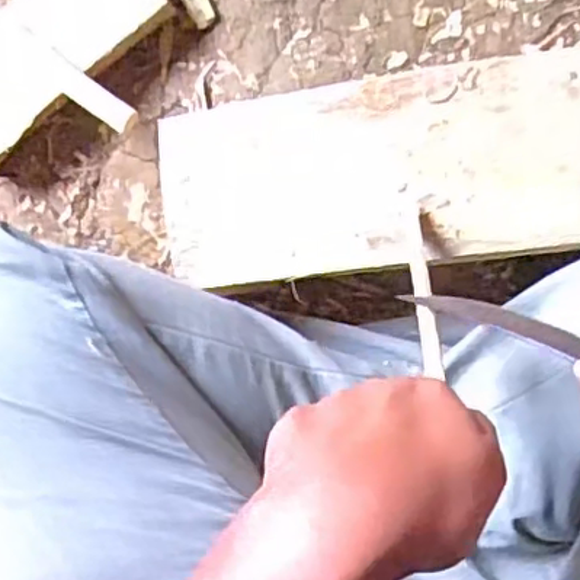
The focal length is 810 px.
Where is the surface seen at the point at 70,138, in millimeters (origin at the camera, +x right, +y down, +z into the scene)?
(-176, -121, 655)

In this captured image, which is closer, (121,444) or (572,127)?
(121,444)

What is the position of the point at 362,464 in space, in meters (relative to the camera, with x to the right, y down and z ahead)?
(0.025, 0.061, 0.283)

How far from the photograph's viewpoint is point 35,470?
0.39m

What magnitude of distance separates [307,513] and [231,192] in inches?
11.61

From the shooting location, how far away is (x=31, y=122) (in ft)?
2.02

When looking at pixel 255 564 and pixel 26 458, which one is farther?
pixel 26 458

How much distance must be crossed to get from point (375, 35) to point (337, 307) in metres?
0.21

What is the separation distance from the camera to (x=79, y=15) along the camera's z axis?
0.61 m

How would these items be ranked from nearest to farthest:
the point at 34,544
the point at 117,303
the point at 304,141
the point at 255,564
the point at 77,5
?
1. the point at 255,564
2. the point at 34,544
3. the point at 117,303
4. the point at 304,141
5. the point at 77,5

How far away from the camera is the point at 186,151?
52.6 cm

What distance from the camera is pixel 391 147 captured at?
19.80 inches

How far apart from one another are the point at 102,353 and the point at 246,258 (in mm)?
124

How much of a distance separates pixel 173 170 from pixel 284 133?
0.07 m

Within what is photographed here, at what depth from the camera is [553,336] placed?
0.39 meters

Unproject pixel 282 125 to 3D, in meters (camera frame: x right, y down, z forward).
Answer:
(-0.005, -0.104, 0.522)

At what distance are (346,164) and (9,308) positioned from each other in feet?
0.72

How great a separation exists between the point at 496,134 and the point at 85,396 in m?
0.28

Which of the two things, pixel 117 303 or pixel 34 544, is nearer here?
pixel 34 544

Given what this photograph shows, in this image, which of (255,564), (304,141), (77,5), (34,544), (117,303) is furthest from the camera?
(77,5)

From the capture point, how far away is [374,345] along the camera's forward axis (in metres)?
0.56

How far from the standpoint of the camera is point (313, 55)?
25.19 inches

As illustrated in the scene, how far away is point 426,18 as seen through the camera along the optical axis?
2.083 feet
